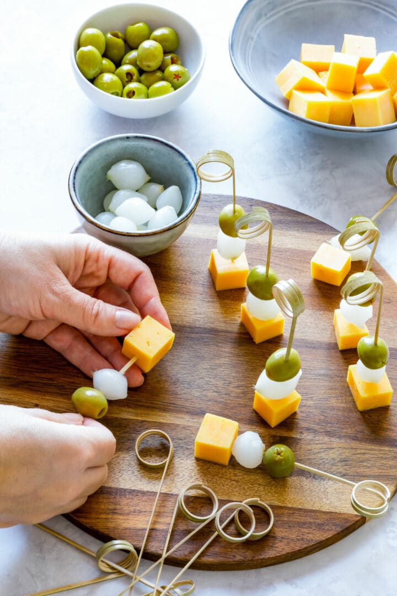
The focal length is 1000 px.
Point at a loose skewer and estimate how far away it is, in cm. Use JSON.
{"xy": [151, 464], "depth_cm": 60.2}
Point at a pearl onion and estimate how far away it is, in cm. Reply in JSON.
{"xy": [276, 386], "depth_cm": 60.6}
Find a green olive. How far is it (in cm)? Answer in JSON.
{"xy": [283, 365], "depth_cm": 59.3}
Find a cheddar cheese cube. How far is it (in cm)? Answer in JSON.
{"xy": [148, 342], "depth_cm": 63.0}
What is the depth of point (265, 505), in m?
0.591
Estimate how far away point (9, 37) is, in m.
0.883
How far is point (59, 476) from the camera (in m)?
0.567
